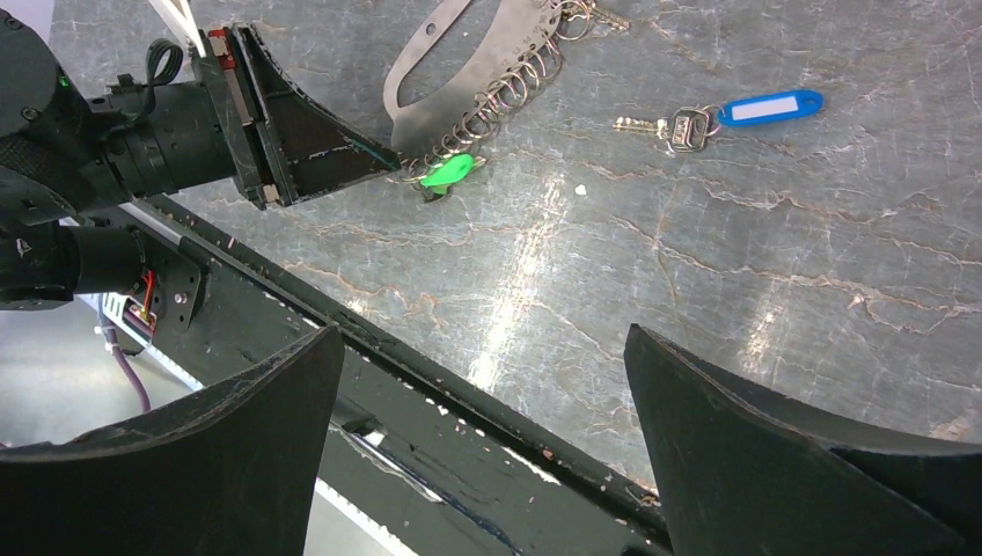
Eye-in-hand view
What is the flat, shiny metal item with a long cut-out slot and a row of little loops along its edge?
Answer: A metal key holder
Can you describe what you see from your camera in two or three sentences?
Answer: I'm looking down at a grey, marble-patterned surface with pale veins, where some keys and a flat metal holder lined with small rings are lying. A black robot arm with a tapered gripper reaches in from the left, close to the holder. Dark gripper fingers show at the bottom of the view, and a worn black rail runs along the edge of the surface.
left shift needed to align gripper with the black base rail located at (463, 383)? Answer yes or no.
Answer: yes
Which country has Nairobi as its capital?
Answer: Nairobi is the capital of Kenya.
Does the hand's line of travel pass the silver key located at (649, 123) at a distance of 0.05m or less? Answer yes or no.
Answer: no
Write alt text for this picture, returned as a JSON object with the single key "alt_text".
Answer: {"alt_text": "A black robot gripper beside a metal key holder with rings on a grey marbled surface, with more keys nearby."}
